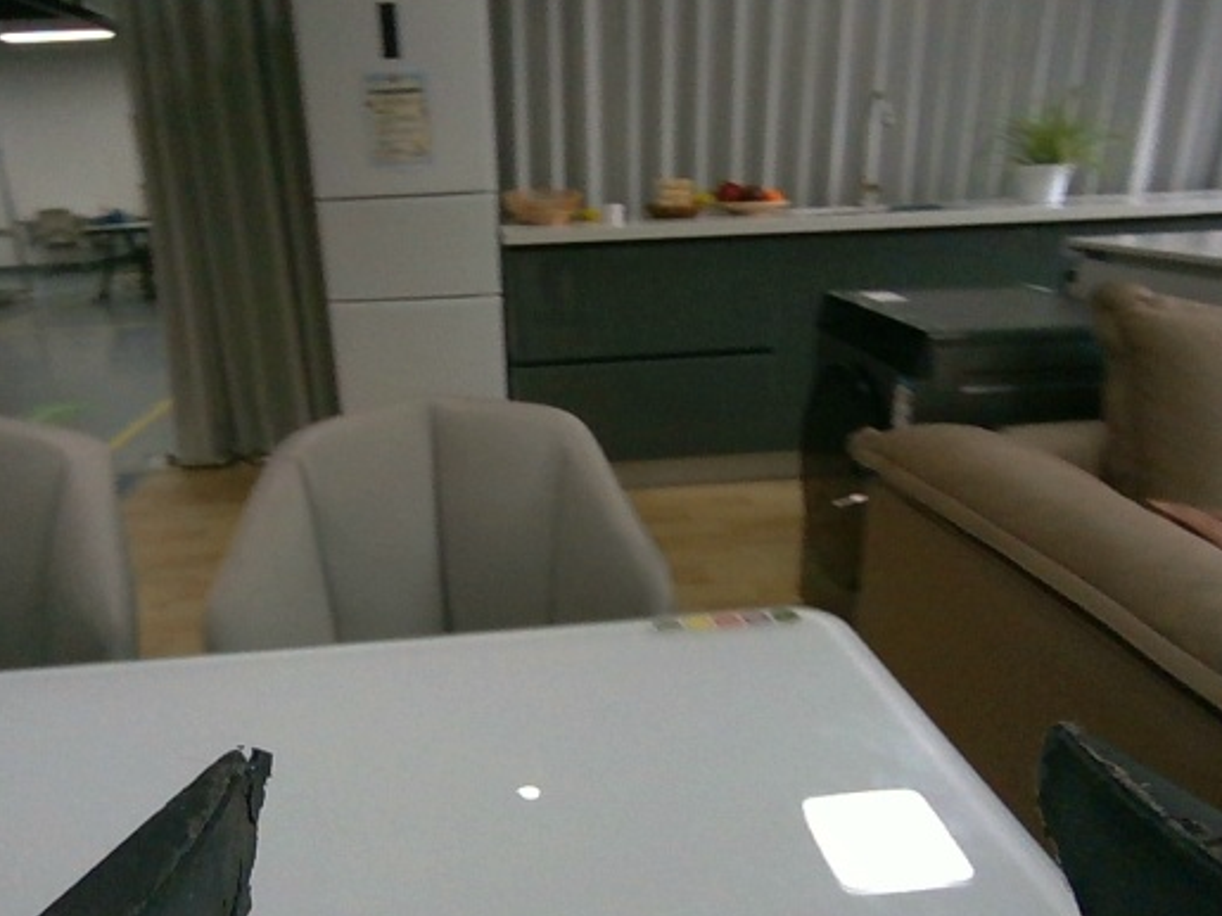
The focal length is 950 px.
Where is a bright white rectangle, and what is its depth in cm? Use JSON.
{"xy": [883, 838], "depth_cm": 60.0}
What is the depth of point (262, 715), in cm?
76.9
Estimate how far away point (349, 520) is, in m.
0.94
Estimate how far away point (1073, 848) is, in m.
0.09
